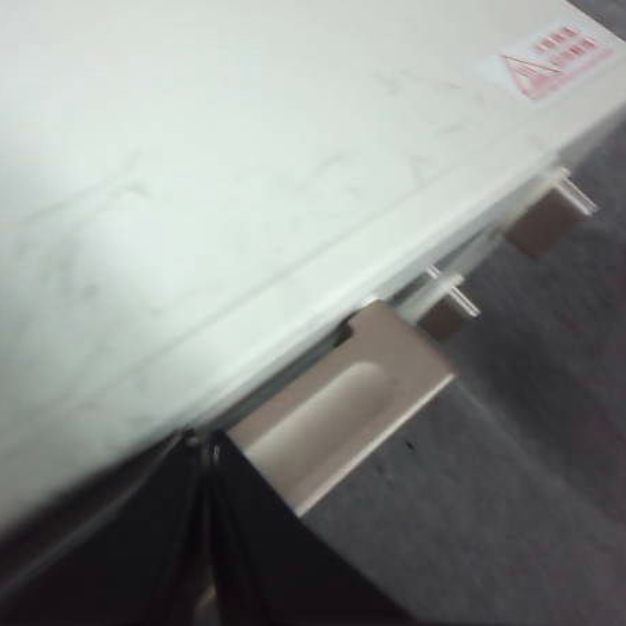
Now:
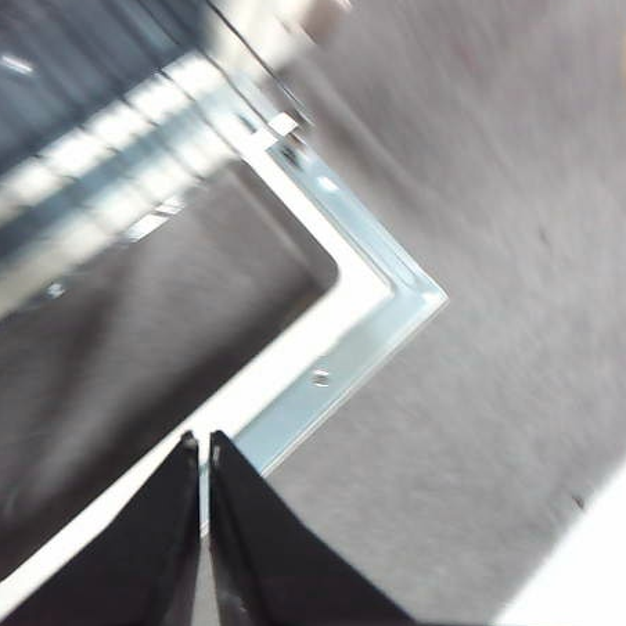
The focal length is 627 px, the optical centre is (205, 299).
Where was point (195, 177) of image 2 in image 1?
hidden
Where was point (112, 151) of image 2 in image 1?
hidden
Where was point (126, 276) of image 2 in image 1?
hidden
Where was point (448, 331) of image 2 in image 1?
out of view
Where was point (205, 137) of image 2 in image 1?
hidden
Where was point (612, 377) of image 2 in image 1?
out of view
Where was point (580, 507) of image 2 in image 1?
out of view
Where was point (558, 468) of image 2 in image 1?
out of view
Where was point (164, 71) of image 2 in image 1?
hidden
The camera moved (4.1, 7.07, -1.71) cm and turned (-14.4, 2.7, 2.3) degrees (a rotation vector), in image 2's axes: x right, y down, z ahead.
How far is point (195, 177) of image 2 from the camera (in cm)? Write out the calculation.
In image 1: hidden, so can't triangulate
Estimated depth ~ 36.3 cm
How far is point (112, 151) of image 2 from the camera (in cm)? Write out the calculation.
In image 1: hidden, so can't triangulate
Estimated depth ~ 34.5 cm
